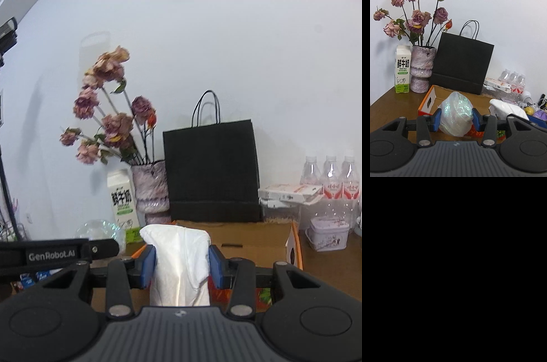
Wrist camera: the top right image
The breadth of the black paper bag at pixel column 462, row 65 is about 250 millimeters.
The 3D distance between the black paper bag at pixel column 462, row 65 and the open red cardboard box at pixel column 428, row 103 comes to 232 millimeters.
